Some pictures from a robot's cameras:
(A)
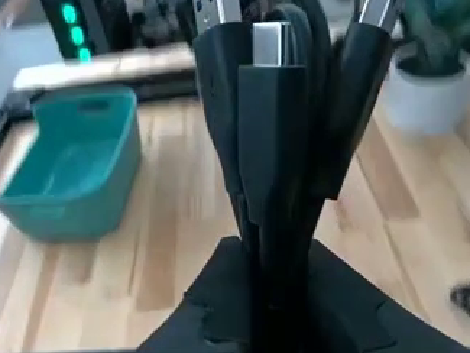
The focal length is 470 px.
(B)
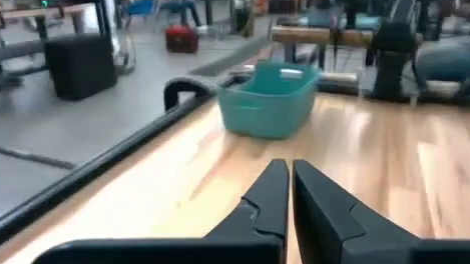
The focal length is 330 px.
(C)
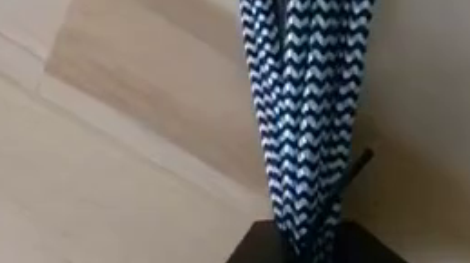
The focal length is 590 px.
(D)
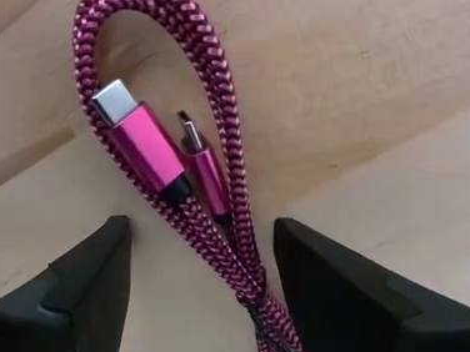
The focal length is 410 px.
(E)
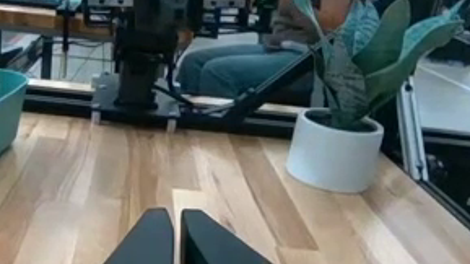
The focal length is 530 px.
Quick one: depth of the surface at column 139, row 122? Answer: Estimated at 725 millimeters.
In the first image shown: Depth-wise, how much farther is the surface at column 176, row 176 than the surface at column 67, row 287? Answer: Roughly 111 millimeters farther from the camera.
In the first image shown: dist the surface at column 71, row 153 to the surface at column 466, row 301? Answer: My estimate is 514 millimeters.
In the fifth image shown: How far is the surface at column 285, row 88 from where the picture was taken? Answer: Depth: 818 millimeters.
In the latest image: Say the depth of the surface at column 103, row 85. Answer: About 790 millimeters.
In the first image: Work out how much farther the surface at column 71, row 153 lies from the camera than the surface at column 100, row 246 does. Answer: It's 128 millimeters farther away.
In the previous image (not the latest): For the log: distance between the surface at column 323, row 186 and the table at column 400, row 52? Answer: Roughly 37 millimeters.
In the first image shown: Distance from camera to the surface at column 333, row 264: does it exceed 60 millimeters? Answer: yes
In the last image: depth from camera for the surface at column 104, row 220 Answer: Around 470 millimeters.
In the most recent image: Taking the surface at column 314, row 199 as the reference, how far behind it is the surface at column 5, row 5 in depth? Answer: Looks like 1071 millimeters.
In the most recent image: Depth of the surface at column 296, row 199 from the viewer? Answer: 590 millimeters or so.
